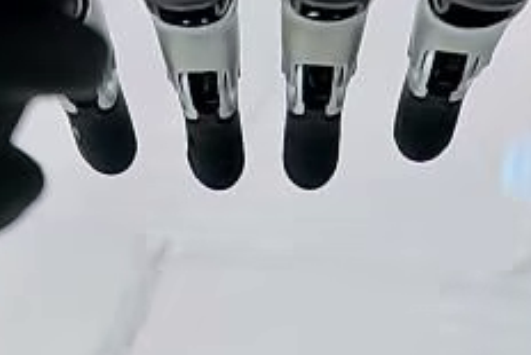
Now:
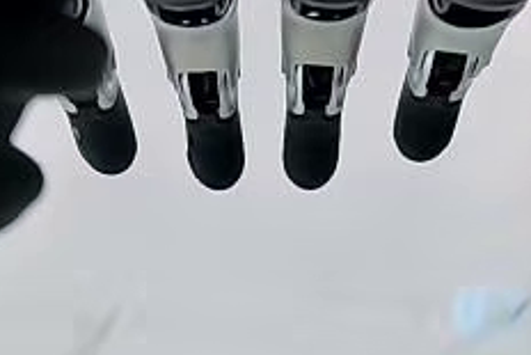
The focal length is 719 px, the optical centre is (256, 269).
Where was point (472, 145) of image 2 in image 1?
[515, 91]
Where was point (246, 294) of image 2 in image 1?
[294, 234]
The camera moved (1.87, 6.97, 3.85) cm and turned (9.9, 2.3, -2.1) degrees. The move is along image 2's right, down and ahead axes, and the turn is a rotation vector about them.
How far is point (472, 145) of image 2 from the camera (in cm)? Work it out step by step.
In image 1: (515, 91)
Lens distortion: small
With the camera's turn undone = (515, 91) rotated by (-9.9, -2.3, 2.1) degrees = (480, 229)
Shift in y = 229 - 145 = 84 px
Pixels from centre = 229 - 269 = -40 px
Depth = (focal length · move down - pixels from centre · move ahead) / shift = (719 · 6.97 - (-40) · 3.85) / 84 = (5011.43 - (-154)) / 84 = 5165.43 / 84 = 61.5 cm
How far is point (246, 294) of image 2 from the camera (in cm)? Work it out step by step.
In image 1: (294, 234)
Lens distortion: small
With the camera's turn undone = (294, 234) rotated by (-9.9, -2.3, 2.1) degrees = (264, 360)
Shift in y = 360 - 294 = 66 px
Pixels from centre = 360 - 269 = 91 px
Depth = (focal length · move down - pixels from centre · move ahead) / shift = (719 · 6.97 - 91 · 3.85) / 66 = (5011.43 - 350.35) / 66 = 4661.08 / 66 = 70.6 cm
